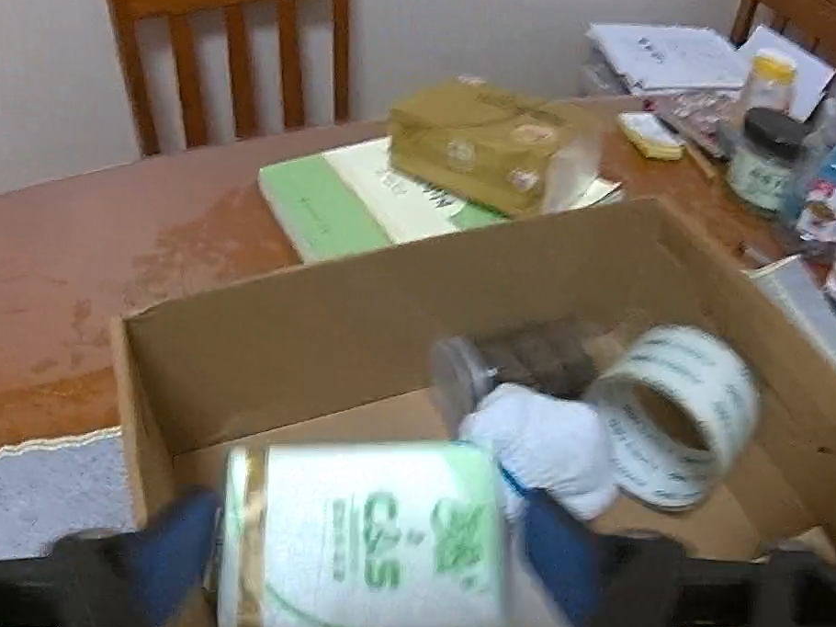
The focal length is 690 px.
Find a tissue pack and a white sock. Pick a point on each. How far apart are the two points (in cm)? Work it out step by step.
Tissue pack: at (367, 546), depth ≈ 13.3 cm
White sock: at (547, 450), depth ≈ 29.6 cm
Offset across the image ≈ 7.9 cm
Depth offset = 29.6 - 13.3 = 16.3 cm
Total distance = √(offset across the image² + depth offset²) = √(7.9² + 16.3²) = 18.1 cm
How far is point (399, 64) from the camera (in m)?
1.159
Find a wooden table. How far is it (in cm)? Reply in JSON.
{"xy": [9, 279], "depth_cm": 46.2}
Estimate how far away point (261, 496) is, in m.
0.138
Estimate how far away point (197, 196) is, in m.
0.532
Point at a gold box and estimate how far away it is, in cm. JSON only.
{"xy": [488, 142], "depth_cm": 44.0}
